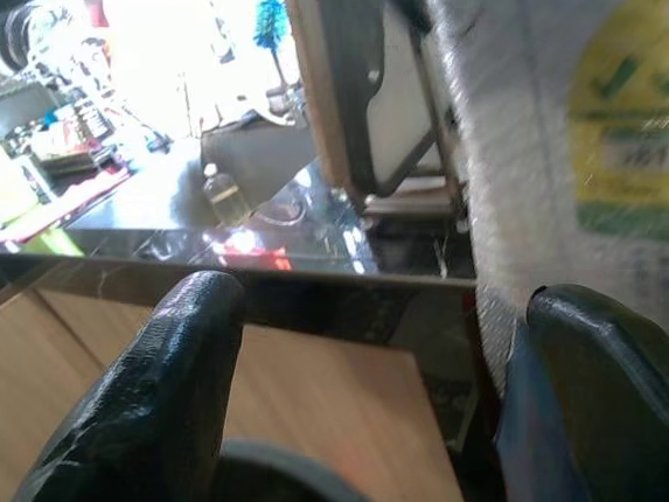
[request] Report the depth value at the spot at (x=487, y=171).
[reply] 176 mm
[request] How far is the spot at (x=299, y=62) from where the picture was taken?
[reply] 375 mm
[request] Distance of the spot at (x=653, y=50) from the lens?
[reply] 113 mm
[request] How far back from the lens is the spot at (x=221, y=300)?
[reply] 89 mm
